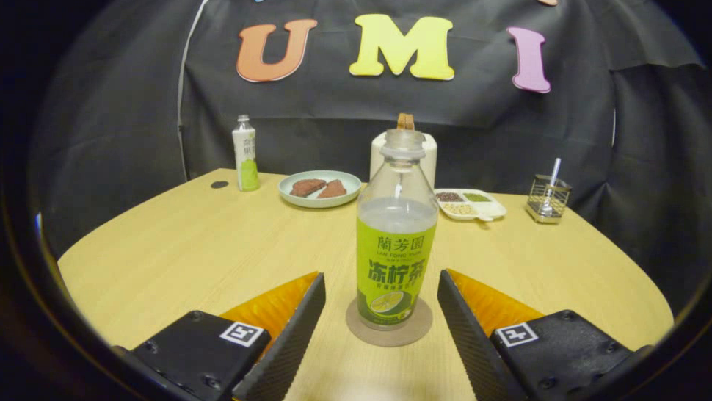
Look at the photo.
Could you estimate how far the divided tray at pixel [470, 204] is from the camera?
46.9 cm.
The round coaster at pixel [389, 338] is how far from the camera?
18.6 cm.
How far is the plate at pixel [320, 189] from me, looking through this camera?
56.8 cm.
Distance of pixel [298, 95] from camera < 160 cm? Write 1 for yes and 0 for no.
1
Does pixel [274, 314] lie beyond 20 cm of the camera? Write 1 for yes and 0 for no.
0
